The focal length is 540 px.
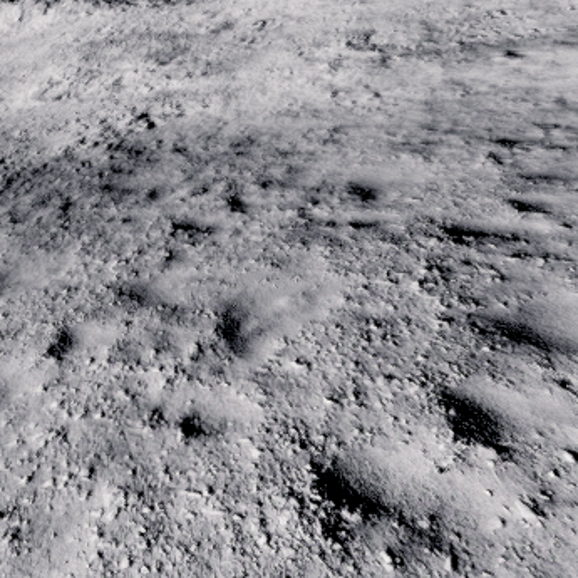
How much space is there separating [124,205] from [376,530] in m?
8.27

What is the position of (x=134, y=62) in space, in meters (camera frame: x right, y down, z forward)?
(-9.24, -13.42, 31.25)

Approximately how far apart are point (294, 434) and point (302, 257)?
122 inches

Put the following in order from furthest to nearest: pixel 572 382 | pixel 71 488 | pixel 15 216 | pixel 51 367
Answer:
pixel 15 216
pixel 51 367
pixel 572 382
pixel 71 488

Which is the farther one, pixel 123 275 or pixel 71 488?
pixel 123 275

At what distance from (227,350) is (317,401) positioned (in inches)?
46.6

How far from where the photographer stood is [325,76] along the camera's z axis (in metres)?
19.4

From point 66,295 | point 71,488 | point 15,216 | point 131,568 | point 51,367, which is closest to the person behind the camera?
point 131,568

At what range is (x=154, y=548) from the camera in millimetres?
3214

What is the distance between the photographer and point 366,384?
14.3ft

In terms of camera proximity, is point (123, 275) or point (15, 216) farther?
point (15, 216)

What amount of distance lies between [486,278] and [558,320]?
92 cm

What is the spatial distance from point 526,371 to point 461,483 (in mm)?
1254

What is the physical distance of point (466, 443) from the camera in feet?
12.1

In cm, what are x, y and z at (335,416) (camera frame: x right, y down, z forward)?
(33, 95, 406)

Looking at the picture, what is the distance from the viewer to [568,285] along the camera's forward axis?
5.26 meters

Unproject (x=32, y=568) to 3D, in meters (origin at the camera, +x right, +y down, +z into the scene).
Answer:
(-1.63, 1.78, 3.18)

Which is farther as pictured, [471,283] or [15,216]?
[15,216]

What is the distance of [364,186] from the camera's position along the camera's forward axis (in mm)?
8825

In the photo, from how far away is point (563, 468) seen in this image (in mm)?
3425

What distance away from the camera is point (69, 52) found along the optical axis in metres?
40.0

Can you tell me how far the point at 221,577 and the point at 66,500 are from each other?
1.38 meters

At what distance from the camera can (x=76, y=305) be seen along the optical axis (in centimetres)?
638
